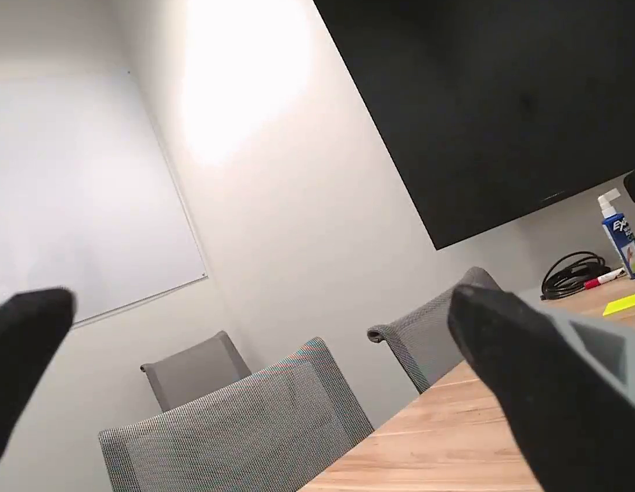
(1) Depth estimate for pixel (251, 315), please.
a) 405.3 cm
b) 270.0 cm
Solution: b
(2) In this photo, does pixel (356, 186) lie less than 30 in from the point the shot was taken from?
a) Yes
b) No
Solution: b
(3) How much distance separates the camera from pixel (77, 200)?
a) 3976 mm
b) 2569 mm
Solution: b
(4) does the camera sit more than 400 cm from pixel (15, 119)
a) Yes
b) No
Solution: b
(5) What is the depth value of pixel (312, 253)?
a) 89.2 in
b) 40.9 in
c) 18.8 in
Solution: a
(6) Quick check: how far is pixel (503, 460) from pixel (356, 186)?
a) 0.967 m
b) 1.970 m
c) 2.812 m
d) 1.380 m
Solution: d
